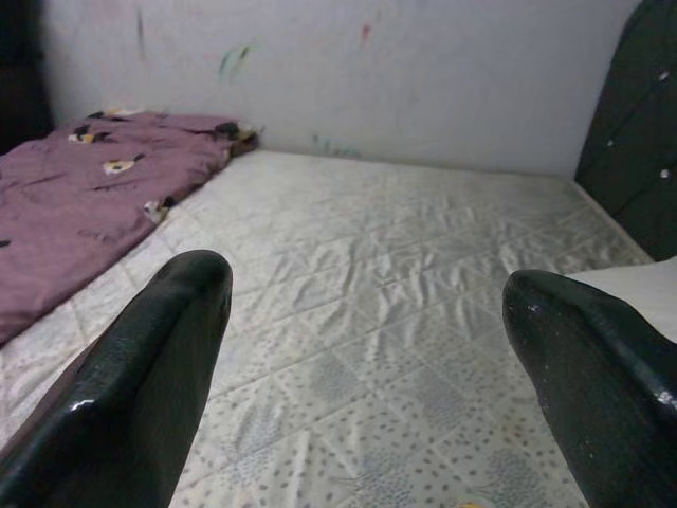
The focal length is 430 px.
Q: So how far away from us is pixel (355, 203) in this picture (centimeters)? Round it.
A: 112 cm
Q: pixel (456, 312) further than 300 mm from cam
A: yep
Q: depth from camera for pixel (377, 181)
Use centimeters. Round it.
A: 126 cm
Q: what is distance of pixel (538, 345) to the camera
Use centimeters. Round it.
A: 9 cm
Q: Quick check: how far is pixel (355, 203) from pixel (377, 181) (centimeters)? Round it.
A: 18 cm
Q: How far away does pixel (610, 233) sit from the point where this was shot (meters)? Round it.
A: 1.03 m
